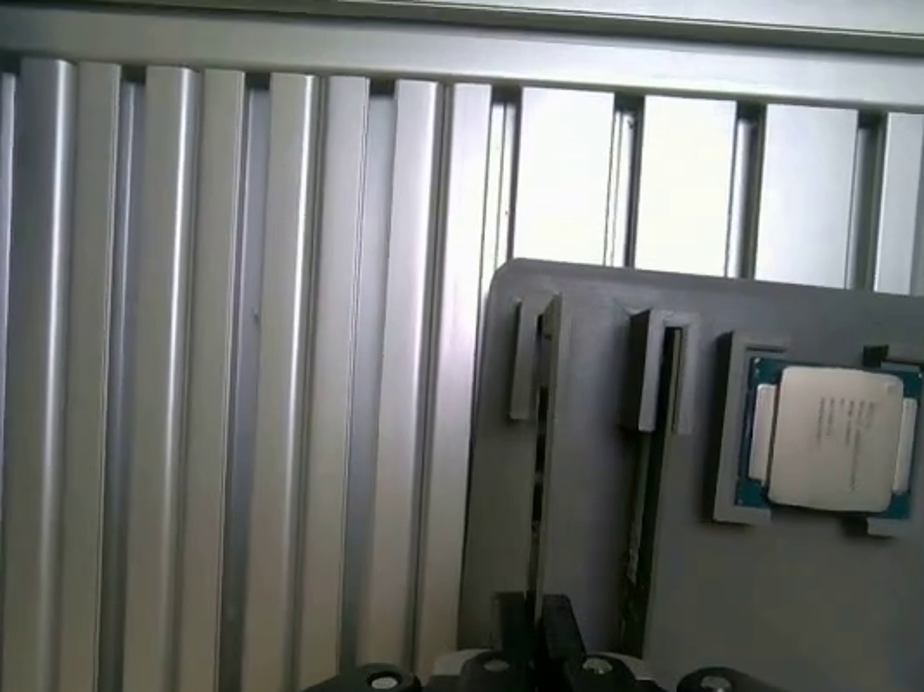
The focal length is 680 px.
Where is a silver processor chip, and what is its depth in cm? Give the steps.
Location: (840, 417)
Opposite edges: (828, 510), (844, 369)
Size in pixels = sqrt((844 - 828)^2 + (510 - 369)^2) = 142 px
Actual size ≈ 4.2 cm
Depth = focal length * actual size / size in pixels = 680 * 4.2 / 142 = 20.1 cm
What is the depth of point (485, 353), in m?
0.22
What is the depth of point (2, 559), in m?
0.22
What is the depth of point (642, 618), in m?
0.20
